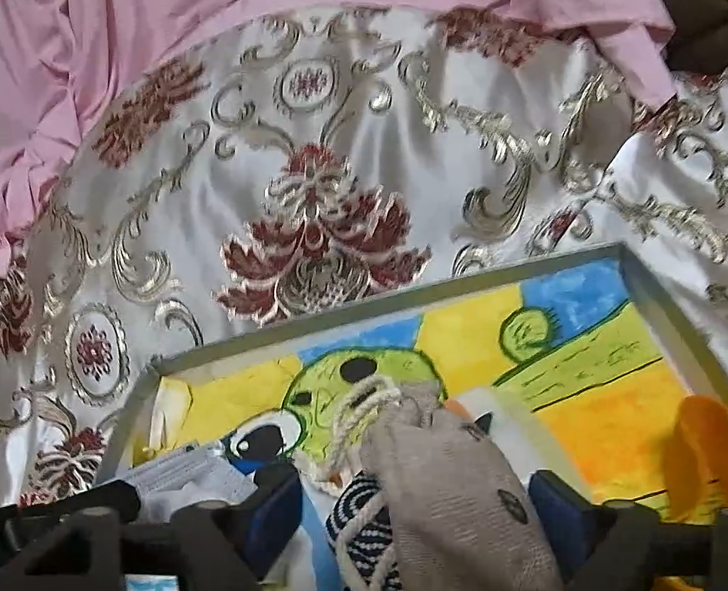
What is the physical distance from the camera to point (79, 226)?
0.44 m

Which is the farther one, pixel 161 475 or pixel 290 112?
pixel 290 112

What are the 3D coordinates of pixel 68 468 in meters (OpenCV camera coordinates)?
(-0.207, 0.112, 0.309)

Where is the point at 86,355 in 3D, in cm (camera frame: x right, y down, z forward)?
(-22.6, 4.3, 38.6)

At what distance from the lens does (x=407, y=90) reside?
1.321 ft

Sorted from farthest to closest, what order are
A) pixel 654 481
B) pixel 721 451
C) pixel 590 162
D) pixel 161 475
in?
pixel 590 162 → pixel 161 475 → pixel 654 481 → pixel 721 451

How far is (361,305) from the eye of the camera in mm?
346

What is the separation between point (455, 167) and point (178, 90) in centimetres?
30.9

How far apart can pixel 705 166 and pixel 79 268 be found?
1.802ft

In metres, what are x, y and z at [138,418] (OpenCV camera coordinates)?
(-0.158, 0.081, 0.337)

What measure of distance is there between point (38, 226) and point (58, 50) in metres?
0.48

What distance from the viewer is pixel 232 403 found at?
34.4cm

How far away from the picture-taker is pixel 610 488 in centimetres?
20.4

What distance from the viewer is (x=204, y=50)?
1.740ft

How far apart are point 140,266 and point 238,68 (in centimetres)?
22.3

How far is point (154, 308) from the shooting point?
39.6cm

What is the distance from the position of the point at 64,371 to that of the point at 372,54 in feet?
1.23

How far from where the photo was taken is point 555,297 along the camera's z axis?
31.4 cm

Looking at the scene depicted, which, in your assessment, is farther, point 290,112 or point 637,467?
point 290,112

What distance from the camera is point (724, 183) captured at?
0.36 m

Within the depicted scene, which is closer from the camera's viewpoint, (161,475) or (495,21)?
(161,475)

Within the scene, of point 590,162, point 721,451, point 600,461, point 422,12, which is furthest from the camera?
point 422,12

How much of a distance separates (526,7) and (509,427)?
0.52 meters
